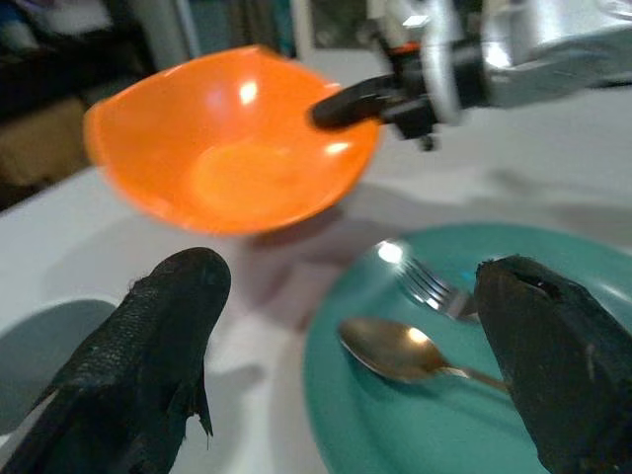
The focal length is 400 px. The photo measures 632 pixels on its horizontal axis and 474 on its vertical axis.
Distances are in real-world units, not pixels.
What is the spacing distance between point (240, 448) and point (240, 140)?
0.241m

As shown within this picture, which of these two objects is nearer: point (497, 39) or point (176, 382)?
point (176, 382)

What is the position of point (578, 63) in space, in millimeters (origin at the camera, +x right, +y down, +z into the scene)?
(138, -93, 214)

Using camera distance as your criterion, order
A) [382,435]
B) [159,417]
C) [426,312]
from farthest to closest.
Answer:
[426,312]
[382,435]
[159,417]

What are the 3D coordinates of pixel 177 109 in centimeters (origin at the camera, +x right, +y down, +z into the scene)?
(-11.7, -10.6, 32.9)

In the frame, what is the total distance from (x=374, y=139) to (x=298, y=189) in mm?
71

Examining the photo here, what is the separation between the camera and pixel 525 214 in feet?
1.183

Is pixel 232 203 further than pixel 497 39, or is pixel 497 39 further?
pixel 232 203

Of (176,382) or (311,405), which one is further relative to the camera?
(311,405)

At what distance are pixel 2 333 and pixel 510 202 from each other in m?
0.390

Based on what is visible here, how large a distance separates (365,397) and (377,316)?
2.24 inches

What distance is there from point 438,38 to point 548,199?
0.679ft

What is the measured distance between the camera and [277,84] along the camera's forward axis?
1.130ft

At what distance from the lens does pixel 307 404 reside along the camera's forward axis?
20.8 cm

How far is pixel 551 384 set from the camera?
72mm

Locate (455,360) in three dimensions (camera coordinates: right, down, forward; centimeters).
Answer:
(8.1, 7.3, 24.0)

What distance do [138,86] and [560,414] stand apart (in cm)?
33.6

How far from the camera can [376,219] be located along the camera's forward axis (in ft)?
1.218

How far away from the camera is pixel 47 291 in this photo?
1.141 feet

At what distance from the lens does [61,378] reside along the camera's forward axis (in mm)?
59

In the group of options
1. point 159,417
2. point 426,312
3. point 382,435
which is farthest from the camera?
point 426,312

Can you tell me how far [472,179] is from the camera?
1.356 feet

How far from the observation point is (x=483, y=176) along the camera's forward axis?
0.415m
